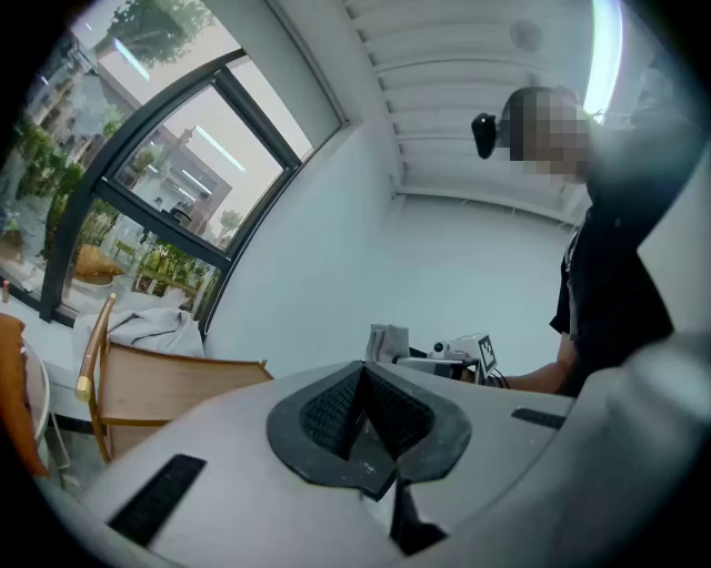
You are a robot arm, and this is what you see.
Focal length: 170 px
Of point (328, 305) and point (398, 245), which lies nearer to the camera? Format: JSON
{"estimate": "point (328, 305)"}

How far back is point (403, 182) relative to point (217, 307), as seen by the camera (metres)? Format: JSON
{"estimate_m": 1.05}

Estimate the camera's range to point (501, 191). I need it in metres. Format: JSON
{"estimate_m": 1.36}

How far off is point (389, 219) from point (496, 300) (metres)? Format: JSON
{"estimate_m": 1.39}

How far does point (398, 245) sit from point (217, 307) (metres)? Format: JSON
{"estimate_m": 1.63}

Checking: how far is point (389, 219) from my camera right now (metres)? Format: JSON
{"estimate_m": 1.87}

What is the depth value of point (496, 300) (metres)? Format: JSON
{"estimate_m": 1.22}

